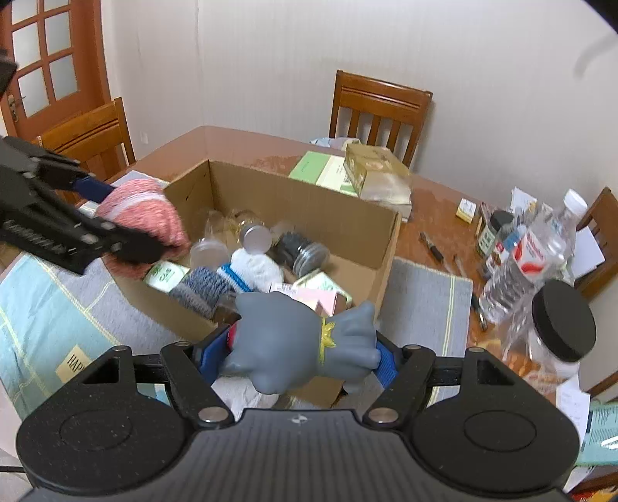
Distance of the grey toy at (297, 344) from the lens, in centimetres? No need to be exact. Don't use digits. eleven centimetres
What's the camera depth reading for the surface at (263, 56), in centimetres? No need to be exact. Don't use digits. one hundred two centimetres
What's the z-distance of the surface at (243, 247) from the camera, in centimetres? No need to be exact. Don't use digits. thirty-six centimetres
Can you see whether the surface at (282, 245) or the surface at (145, 138) is farther from the camera? the surface at (145, 138)
